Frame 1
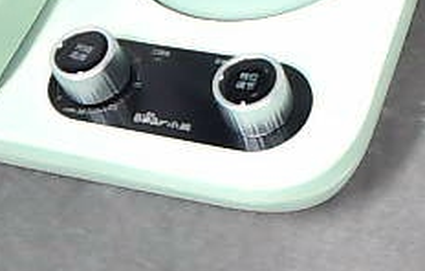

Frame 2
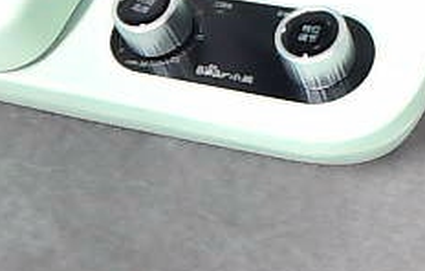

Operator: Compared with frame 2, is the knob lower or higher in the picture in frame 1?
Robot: lower
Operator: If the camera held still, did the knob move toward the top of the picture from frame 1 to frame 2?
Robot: yes
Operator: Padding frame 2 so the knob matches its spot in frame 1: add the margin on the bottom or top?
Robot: top
